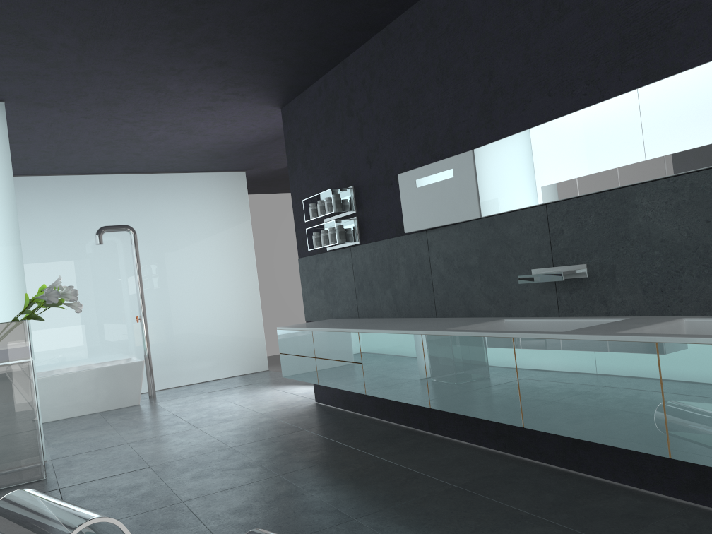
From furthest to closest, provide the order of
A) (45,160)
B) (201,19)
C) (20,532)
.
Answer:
(45,160) > (201,19) > (20,532)

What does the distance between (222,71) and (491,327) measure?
390cm

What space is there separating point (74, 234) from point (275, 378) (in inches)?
161

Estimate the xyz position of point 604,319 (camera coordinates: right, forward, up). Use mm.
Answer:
(1533, 3854, -324)

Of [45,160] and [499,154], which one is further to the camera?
[45,160]

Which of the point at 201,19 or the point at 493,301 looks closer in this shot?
the point at 493,301

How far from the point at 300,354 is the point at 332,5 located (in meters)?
3.30

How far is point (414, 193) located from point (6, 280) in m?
4.29

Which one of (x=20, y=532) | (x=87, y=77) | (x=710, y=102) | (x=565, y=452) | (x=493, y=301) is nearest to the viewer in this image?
(x=20, y=532)

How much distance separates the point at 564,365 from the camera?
10.9ft

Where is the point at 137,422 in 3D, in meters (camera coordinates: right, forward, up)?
(-2.84, 8.09, -2.01)

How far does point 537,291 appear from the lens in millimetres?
4440

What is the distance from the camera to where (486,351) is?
3.87 metres

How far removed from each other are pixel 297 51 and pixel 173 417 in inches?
192

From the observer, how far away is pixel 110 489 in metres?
5.19

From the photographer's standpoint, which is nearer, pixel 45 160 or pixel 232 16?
pixel 232 16

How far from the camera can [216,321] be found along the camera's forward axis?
37.2 ft

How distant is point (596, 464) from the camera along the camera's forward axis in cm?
414

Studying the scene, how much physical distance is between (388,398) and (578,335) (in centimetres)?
205

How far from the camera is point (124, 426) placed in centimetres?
785

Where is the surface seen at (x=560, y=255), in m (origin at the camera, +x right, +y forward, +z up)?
(1.38, 4.23, 0.08)

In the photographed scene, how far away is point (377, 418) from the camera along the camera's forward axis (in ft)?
21.8

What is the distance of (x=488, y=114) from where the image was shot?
15.6ft
